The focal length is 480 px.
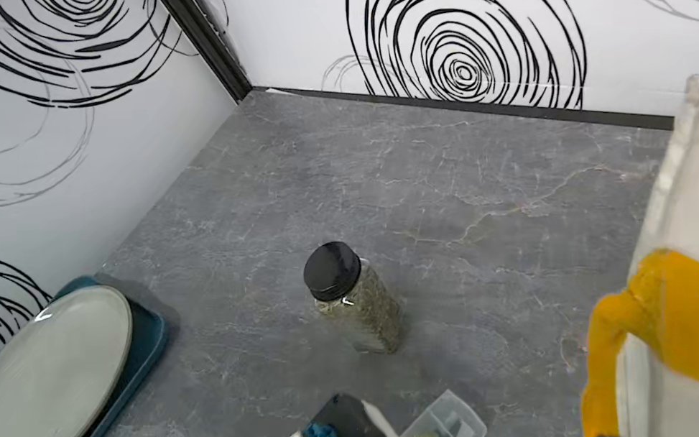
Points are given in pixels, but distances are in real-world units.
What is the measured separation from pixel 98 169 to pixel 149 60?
16.4 centimetres

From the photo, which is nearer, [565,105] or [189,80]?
[565,105]

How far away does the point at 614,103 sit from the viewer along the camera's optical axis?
1.582 feet

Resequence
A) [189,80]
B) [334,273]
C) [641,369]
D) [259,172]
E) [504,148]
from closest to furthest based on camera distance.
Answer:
1. [641,369]
2. [334,273]
3. [504,148]
4. [259,172]
5. [189,80]

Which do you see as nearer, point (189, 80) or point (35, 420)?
point (35, 420)

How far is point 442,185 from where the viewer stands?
0.51 metres

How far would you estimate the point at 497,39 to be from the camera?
51.5cm

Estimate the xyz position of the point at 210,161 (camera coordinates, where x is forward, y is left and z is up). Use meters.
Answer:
(0.733, 0.197, 0.080)

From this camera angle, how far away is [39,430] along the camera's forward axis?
0.54 meters

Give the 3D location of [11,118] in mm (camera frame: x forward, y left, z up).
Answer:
(651, 408, 118)

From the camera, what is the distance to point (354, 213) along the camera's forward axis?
542 mm

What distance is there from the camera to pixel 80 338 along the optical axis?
0.59 m

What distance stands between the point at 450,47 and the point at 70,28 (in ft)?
1.63

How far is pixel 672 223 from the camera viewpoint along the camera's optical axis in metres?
0.16

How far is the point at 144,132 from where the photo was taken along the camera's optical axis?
76.8 centimetres

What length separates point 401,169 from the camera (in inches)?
21.70

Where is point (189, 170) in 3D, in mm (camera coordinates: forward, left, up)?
(741, 228, 68)

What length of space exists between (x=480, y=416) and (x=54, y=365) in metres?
0.47

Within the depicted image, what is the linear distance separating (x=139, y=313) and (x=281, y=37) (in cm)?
40.6

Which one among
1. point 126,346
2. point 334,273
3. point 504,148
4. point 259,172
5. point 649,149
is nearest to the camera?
point 334,273

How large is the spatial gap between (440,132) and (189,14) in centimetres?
45.8

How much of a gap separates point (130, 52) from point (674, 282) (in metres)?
0.76

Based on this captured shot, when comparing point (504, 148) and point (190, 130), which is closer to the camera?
point (504, 148)
